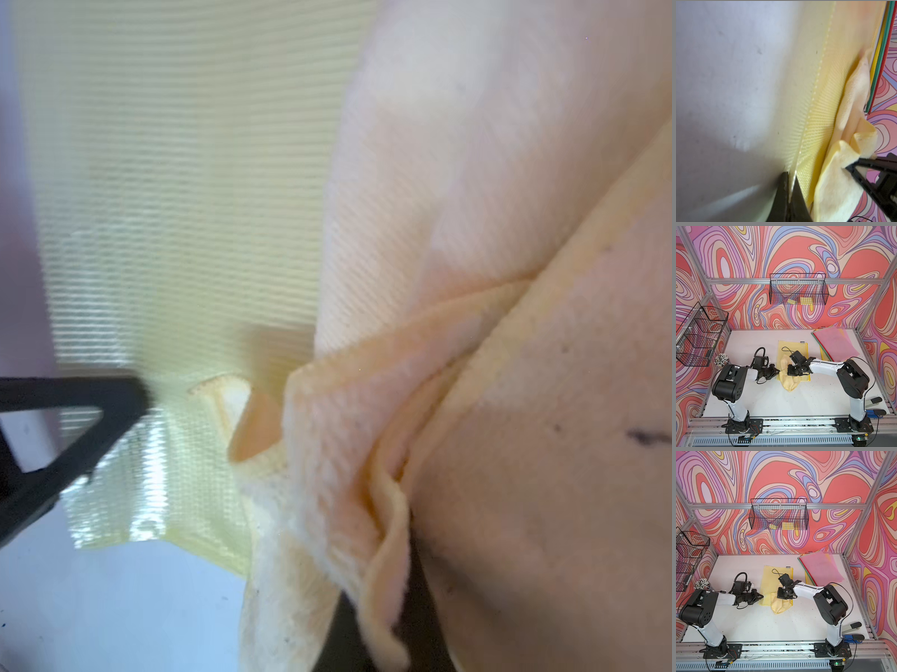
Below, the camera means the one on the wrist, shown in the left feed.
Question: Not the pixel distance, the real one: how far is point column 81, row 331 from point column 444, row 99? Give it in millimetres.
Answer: Just about 173 millimetres.

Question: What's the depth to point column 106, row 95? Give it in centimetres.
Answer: 14.6 centimetres, roughly.

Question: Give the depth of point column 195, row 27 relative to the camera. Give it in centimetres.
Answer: About 12.0 centimetres from the camera.

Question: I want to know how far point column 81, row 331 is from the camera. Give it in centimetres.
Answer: Around 18.3 centimetres.

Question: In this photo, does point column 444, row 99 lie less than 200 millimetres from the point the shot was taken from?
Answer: Yes

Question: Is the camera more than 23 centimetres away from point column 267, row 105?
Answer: No

